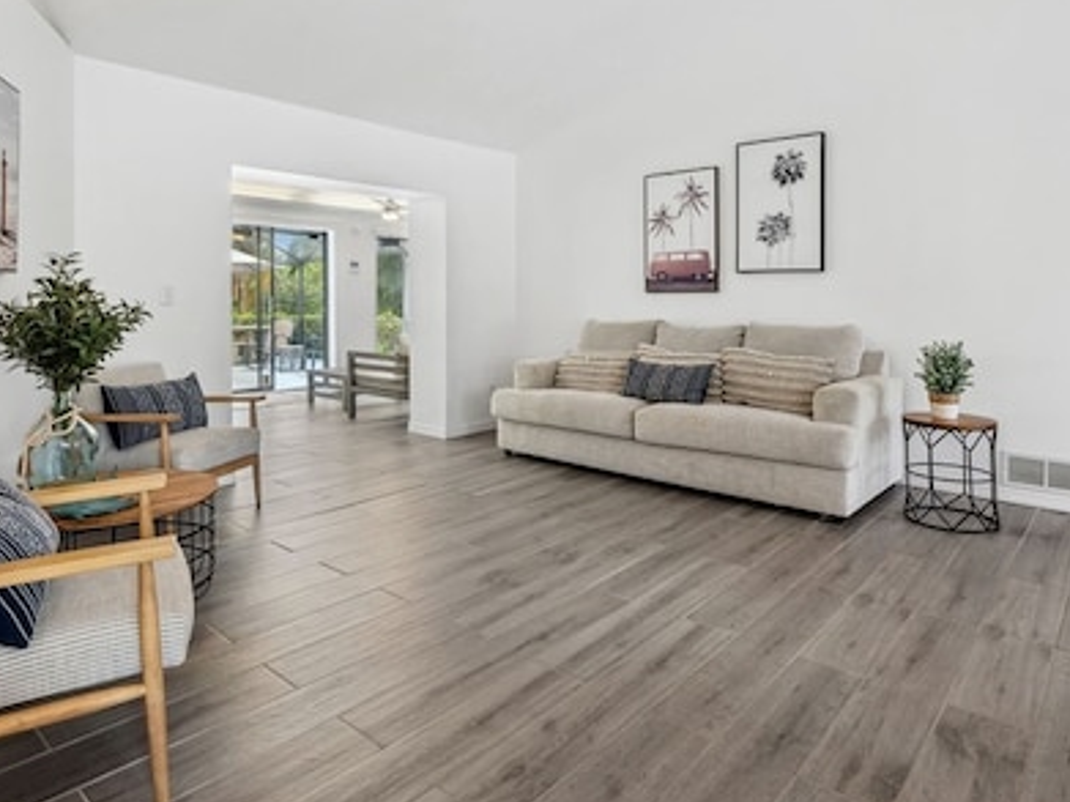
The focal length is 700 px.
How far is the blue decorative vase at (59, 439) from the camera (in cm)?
247.9
